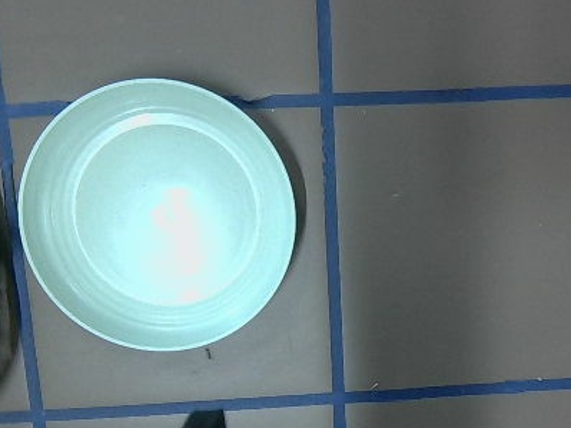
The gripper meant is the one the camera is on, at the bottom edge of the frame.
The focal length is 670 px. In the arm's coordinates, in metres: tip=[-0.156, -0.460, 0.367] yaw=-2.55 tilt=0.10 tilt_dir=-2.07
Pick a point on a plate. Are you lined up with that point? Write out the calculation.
Plate: pixel (156, 202)
Going straight down, the gripper lands at: (362, 233)
Gap right in the image ≈ -0.153 m
Gap up in the image ≈ 0.028 m
Image right, in the arm's axes = (cos(yaw), sin(yaw)) = (cos(-2.55), sin(-2.55)) = (-0.830, -0.558)
Image up, in the arm's axes = (-sin(yaw), cos(yaw)) = (0.558, -0.830)
Move = gap right · image right + gap up · image up = -0.153 · (-0.830, -0.558) + 0.028 · (0.558, -0.830) = (0.143, 0.062) m
Goal = tip + move = (-0.156, -0.460) + (0.143, 0.062) = (-0.013, -0.398) m
Distance to move = √(0.143² + 0.062²) = 0.156 m
Lined up (within 0.02 m)? 0.156 ≥ 0.02, so no
